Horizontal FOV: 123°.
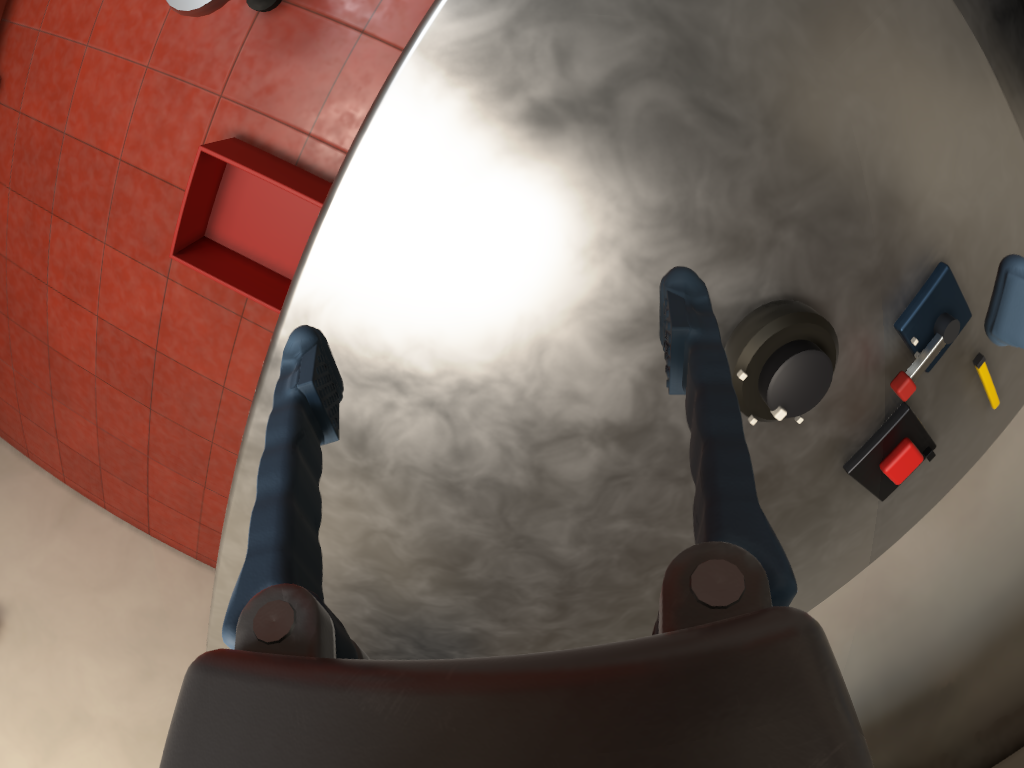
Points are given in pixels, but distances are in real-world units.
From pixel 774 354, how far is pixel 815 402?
6.2cm

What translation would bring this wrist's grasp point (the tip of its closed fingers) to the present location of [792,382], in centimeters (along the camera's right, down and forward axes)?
(23.0, 1.9, 15.6)

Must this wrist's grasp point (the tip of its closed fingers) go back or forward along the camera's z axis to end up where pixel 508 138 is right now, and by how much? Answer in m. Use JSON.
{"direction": "forward", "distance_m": 0.108}

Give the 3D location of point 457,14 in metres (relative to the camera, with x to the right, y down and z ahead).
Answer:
(-0.034, -0.233, 0.235)

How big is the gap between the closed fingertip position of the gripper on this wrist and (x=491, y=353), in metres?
0.197

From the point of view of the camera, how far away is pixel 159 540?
6.363 ft

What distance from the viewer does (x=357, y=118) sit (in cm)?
101.7

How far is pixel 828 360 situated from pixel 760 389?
6.3 cm

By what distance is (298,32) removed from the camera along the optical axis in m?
0.872

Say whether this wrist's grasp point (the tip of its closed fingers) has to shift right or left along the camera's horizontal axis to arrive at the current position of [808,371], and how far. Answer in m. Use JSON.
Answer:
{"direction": "right", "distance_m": 0.242}

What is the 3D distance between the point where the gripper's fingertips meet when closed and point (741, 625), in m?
0.139

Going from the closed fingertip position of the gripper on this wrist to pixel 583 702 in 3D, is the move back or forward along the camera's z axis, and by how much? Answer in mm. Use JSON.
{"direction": "back", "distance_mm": 129}

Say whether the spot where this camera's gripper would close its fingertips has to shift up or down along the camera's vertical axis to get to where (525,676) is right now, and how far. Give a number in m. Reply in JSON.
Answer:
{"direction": "down", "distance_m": 0.057}

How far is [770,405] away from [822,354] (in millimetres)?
60

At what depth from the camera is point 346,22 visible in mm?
874

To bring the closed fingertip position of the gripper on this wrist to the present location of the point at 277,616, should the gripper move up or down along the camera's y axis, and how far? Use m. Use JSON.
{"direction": "down", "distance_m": 0.062}

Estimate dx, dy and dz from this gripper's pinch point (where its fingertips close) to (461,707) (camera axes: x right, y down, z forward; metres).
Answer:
(0.001, 0.060, -0.127)

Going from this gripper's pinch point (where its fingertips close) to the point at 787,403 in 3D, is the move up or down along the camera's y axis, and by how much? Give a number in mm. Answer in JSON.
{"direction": "down", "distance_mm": 36}

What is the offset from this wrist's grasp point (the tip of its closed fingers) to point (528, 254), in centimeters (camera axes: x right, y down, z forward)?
(1.9, -7.1, 15.3)

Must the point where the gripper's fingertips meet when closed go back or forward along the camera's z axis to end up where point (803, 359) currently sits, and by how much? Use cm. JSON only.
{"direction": "forward", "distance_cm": 14.5}
